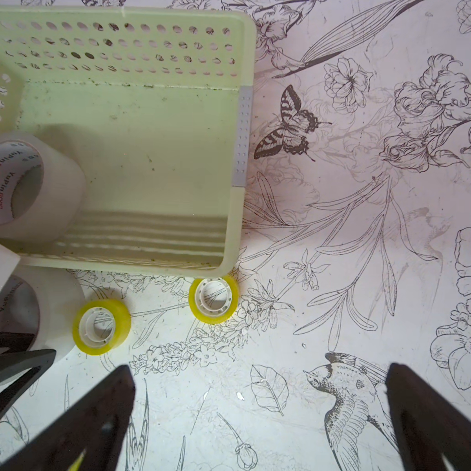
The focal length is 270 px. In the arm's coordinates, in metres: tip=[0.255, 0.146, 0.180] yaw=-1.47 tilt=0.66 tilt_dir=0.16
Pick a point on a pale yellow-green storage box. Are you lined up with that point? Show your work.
Pale yellow-green storage box: pixel (145, 154)
Where the gripper would land if it went straight down: (270, 321)
Offset right in the picture: about -0.139 m
Offset up in the picture: about 0.166 m
Picture right, in the arm's axes = (cos(yaw), sin(yaw)) = (cos(-1.47), sin(-1.47)) = (0.101, -0.995)
Picture up, in the arm's axes = (-sin(yaw), cos(yaw)) = (0.995, 0.101)
Move = offset right * picture right + offset up * picture up = -0.139 * (0.101, -0.995) + 0.166 * (0.995, 0.101) = (0.151, 0.155) m
Goal = tip + move = (0.255, 0.146) + (0.151, 0.155) = (0.406, 0.301) m
Distance to move = sqrt(0.151^2 + 0.155^2) = 0.216 m
Lined up (within 0.02 m)? 0.216 >= 0.02, so no
